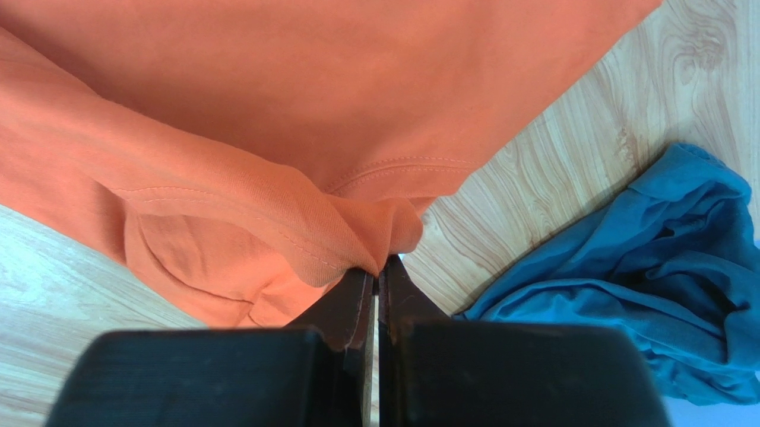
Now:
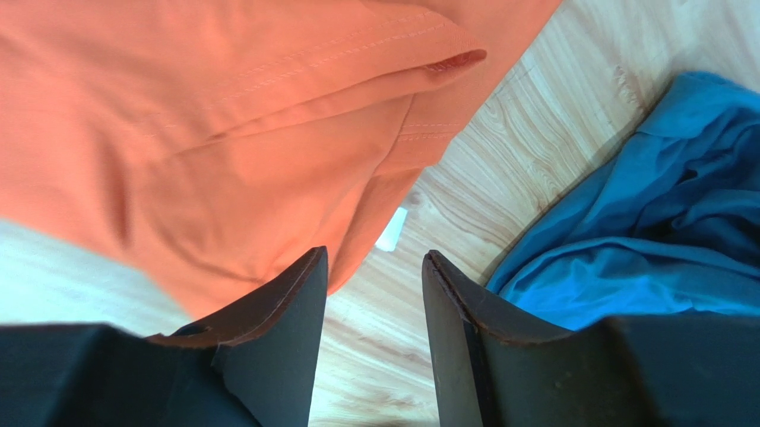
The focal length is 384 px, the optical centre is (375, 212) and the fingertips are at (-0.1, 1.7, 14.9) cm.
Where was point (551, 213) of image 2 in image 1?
[542, 248]
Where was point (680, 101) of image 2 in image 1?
[670, 168]
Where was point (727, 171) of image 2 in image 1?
[698, 234]
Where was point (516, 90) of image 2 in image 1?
[533, 136]
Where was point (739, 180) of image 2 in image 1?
[708, 245]
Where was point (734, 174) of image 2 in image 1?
[703, 237]
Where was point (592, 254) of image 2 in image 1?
[574, 292]
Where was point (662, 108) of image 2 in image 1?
[654, 171]
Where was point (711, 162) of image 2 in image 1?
[686, 225]
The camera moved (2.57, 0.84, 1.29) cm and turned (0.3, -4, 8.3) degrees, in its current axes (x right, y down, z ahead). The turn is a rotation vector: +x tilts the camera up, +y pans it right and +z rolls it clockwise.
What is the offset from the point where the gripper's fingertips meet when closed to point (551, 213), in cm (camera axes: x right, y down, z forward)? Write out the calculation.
In image 1: (542, 248)
Lens distortion: small
Without the rotation = (542, 248) rotated by (-0.3, 4, -8.3) degrees = (579, 224)
Disparity in x = 579 - 551 = 28 px
Pixels from centre = 579 - 375 = 204 px
Depth = (focal length * move right - pixels from centre * move ahead) / disparity = (384 * 2.57 - 204 * 1.29) / 28 = (986.88 - 263.16) / 28 = 723.72 / 28 = 25.8 cm
Right of the camera = (x - centre x) * depth / focal length = (551 - 375) * 25.8 / 384 = 11.8 cm
Down from the camera = (y - centre y) * depth / focal length = (213 - 212) * 25.8 / 384 = 0.1 cm
From the fingertips = (right, down, depth) - fingertips = (11.8, 0.1, 25.8) - (-0.1, 1.7, 14.9) = (11.9, -1.6, 10.9) cm
Between the fingers? no
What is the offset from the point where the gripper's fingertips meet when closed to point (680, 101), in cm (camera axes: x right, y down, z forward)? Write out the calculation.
In image 1: (670, 168)
Lens distortion: small
Without the rotation = (670, 168) rotated by (-0.3, 4, -8.3) degrees = (705, 121)
Disparity in x = 705 - 680 = 25 px
Pixels from centre = 705 - 375 = 330 px
Depth = (focal length * move right - pixels from centre * move ahead) / disparity = (384 * 2.57 - 330 * 1.29) / 25 = (986.88 - 425.7) / 25 = 561.18 / 25 = 22.4 cm
Right of the camera: about 18.1 cm
Down from the camera: about -6.6 cm
From the fingertips = (right, down, depth) - fingertips = (18.1, -6.6, 22.4) - (-0.1, 1.7, 14.9) = (18.2, -8.3, 7.5) cm
Between the fingers? no
